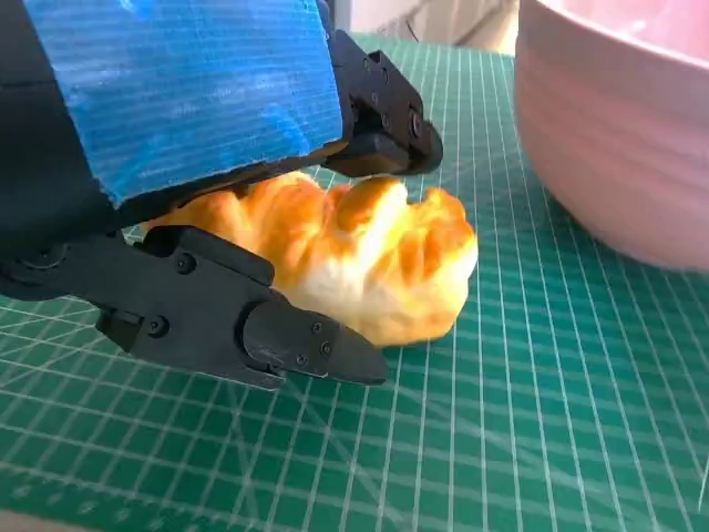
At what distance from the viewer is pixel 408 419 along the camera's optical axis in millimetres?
139

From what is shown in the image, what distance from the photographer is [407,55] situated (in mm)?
390

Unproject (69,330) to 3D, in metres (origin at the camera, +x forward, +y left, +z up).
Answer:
(0.152, 0.100, -0.022)

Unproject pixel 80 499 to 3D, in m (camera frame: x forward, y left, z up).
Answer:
(0.114, 0.073, -0.061)

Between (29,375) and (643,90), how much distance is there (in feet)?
0.698

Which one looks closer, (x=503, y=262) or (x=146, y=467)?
(x=146, y=467)

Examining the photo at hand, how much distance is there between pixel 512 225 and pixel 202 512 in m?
0.182

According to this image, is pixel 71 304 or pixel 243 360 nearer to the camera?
pixel 243 360

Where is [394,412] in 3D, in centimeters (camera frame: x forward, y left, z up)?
(14.0, -1.4, -4.7)

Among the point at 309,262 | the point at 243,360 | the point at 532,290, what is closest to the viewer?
the point at 243,360

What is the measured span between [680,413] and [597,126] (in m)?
0.104

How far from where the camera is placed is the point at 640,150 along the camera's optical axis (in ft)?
0.470

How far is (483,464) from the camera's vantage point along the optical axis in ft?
0.428

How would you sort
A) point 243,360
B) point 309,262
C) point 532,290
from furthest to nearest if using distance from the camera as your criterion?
point 532,290, point 309,262, point 243,360

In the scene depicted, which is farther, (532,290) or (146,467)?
(532,290)

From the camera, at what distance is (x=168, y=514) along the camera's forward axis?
0.113m

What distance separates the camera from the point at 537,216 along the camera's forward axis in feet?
0.744

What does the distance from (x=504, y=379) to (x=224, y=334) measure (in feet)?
0.350

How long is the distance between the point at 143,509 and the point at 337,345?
0.069 m

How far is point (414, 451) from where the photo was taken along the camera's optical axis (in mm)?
132

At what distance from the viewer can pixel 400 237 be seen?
5.45 inches

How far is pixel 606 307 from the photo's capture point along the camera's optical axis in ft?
0.600
